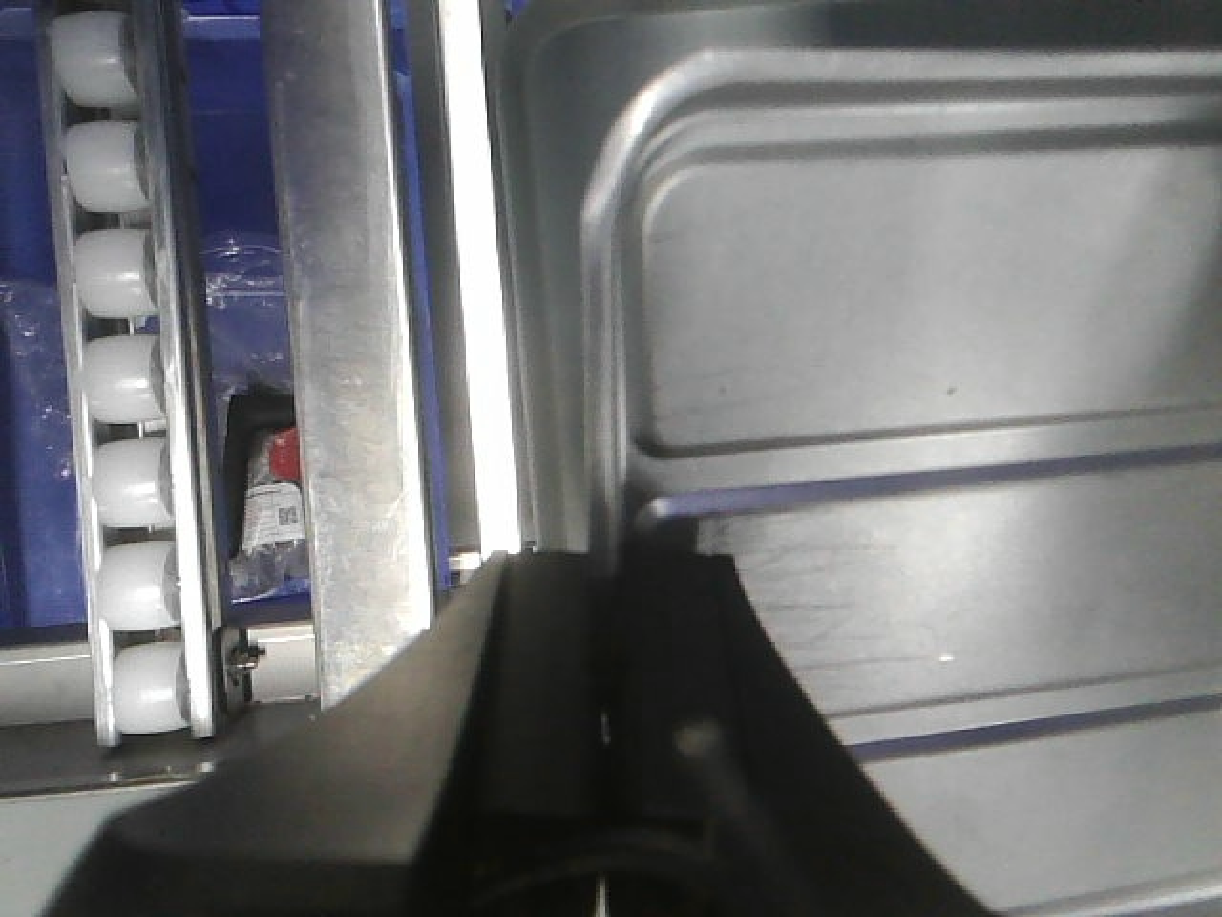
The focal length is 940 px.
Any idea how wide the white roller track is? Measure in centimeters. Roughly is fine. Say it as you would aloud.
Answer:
Three centimetres
